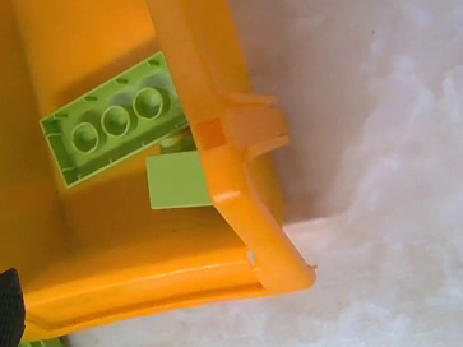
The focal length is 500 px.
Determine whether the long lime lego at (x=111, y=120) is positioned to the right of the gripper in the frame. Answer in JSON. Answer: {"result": false}
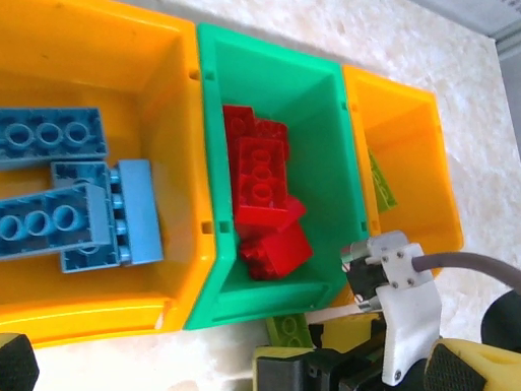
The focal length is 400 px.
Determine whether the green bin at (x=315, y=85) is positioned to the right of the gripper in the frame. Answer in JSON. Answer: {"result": true}
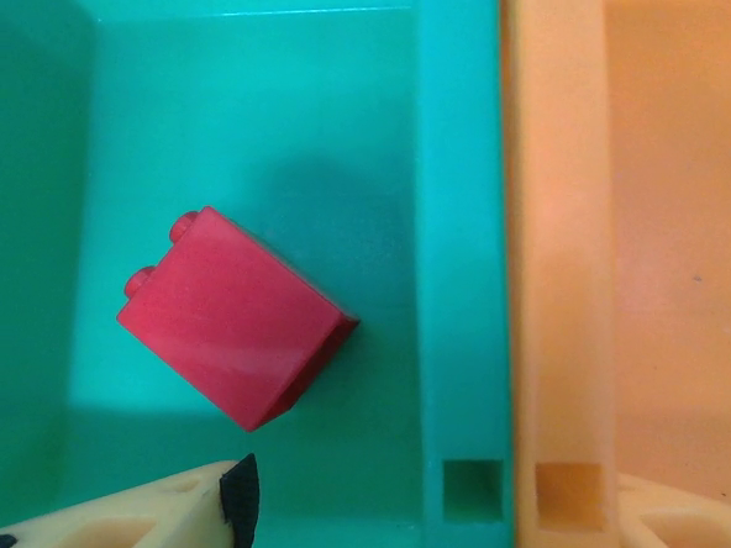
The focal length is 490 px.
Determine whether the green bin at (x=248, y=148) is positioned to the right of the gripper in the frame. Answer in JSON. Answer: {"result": false}
